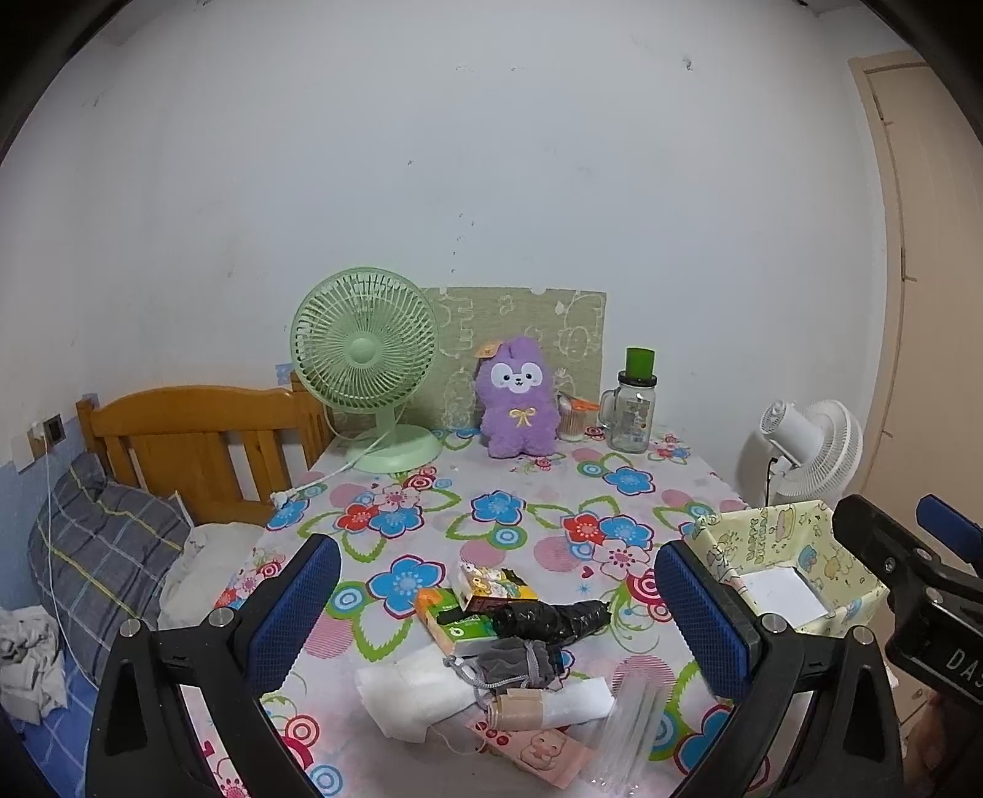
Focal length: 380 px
A hand sweeping in sideways from the right side of the frame would come level with which one first, the purple plush toy or the green desk fan?
a: the purple plush toy
b: the green desk fan

a

Suppose you stand behind the camera facing the same way. Which shoulder, right or left, is the wooden bed headboard @ (197, 442) farther from?
a: right
b: left

a

Would a gripper moving from the green desk fan to the pink cartoon pouch @ (541, 749) need to go rightward in the frame?
a: yes
b: no

a

